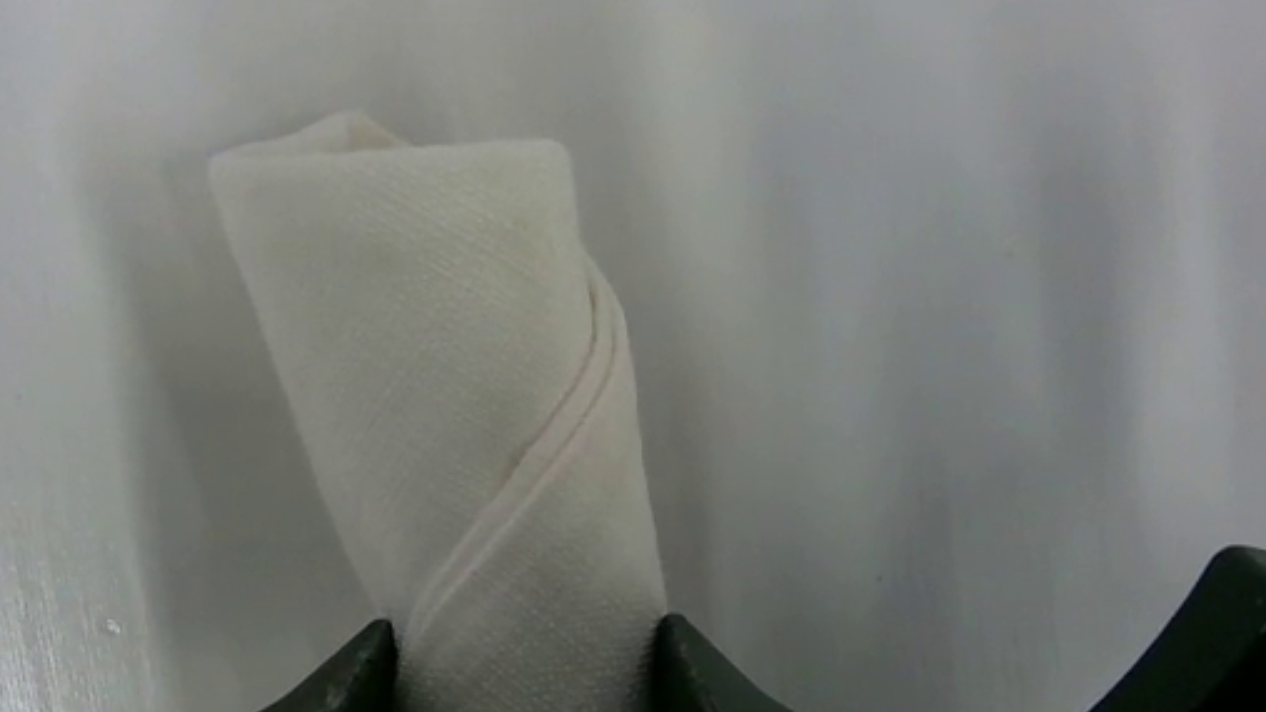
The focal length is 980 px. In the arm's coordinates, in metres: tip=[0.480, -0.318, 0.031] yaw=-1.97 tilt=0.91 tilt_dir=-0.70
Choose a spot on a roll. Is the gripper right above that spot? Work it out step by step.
Roll: at (468, 378)
Going straight down, the gripper lands at: (519, 628)
Gap right in the picture ≈ -0.013 m
Gap up in the picture ≈ 0.036 m
Picture right, in the arm's axes = (cos(yaw), sin(yaw)) = (cos(-1.97), sin(-1.97)) = (-0.389, -0.921)
Picture up, in the arm's axes = (-sin(yaw), cos(yaw)) = (0.921, -0.389)
Move = gap right × picture right + gap up × picture up = -0.013 × (-0.389, -0.921) + 0.036 × (0.921, -0.389) = (0.038, -0.002) m
Target = tip + move = (0.480, -0.318) + (0.038, -0.002) = (0.518, -0.320) m
Length of the move = √(0.038² + (-0.002)²) = 0.038 m
Lined up (within 0.02 m)? 0.038 ≥ 0.02, so no
